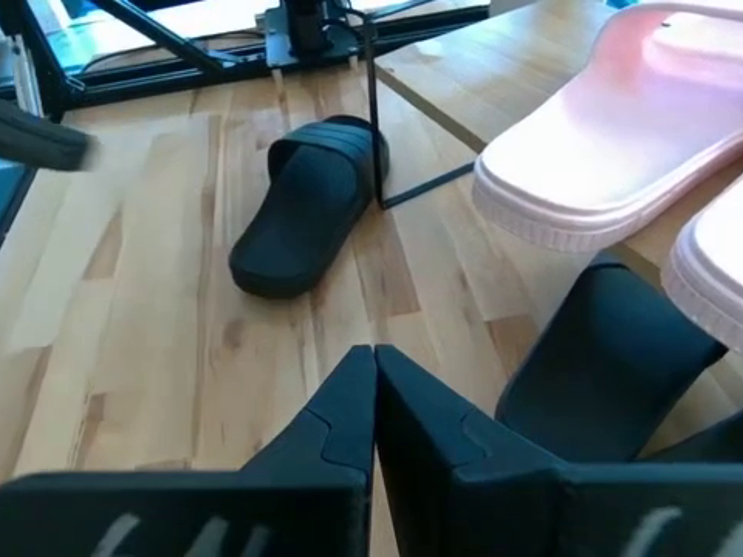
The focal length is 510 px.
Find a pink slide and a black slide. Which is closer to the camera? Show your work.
Pink slide: pixel (680, 95), depth ≈ 25.3 cm
Black slide: pixel (322, 172), depth ≈ 46.6 cm
Depths: 25.3 < 46.6
Answer: pink slide
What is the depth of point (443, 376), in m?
0.35
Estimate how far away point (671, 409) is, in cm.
29.9
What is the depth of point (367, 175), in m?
0.46
